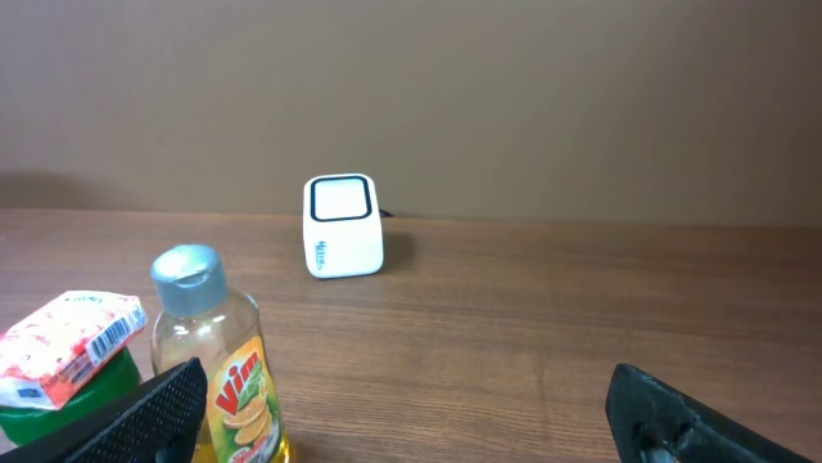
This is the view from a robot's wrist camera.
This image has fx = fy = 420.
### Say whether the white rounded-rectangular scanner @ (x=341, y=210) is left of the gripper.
yes

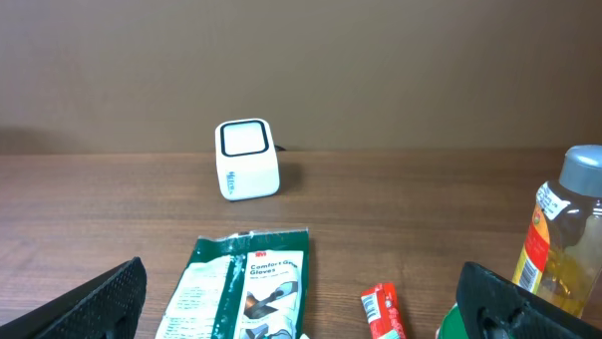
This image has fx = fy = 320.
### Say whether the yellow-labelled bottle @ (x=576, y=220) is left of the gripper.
no

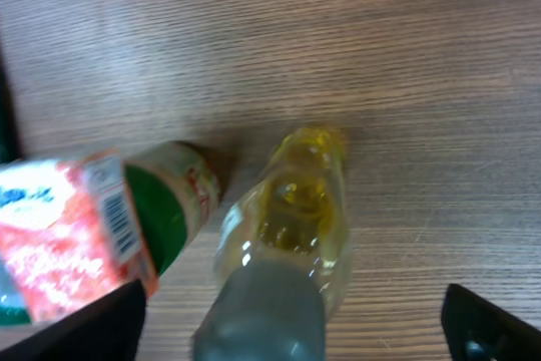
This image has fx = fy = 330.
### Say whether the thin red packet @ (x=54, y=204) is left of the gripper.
yes

